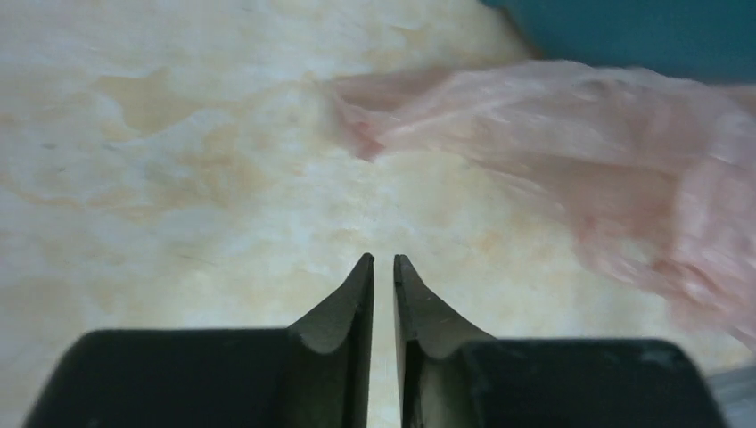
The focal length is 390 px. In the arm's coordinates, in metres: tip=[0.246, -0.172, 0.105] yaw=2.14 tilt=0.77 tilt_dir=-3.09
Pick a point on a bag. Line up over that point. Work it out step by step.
Bag: at (618, 146)
Where the gripper would land: (317, 216)
Gap right in the picture ≈ 0.142 m
Gap up in the picture ≈ 0.041 m
Picture right, in the arm's axes = (cos(yaw), sin(yaw)) = (cos(2.14), sin(2.14)) = (-0.539, 0.842)
Picture up, in the arm's axes = (-sin(yaw), cos(yaw)) = (-0.842, -0.539)
Move = gap right × picture right + gap up × picture up = 0.142 × (-0.539, 0.842) + 0.041 × (-0.842, -0.539) = (-0.111, 0.097) m
Target = tip + move = (0.246, -0.172) + (-0.111, 0.097) = (0.135, -0.075) m
Length of the move = √((-0.111)² + 0.097²) = 0.147 m
Lined up to begin with (within 0.02 m)? 0.147 ≥ 0.02, so no
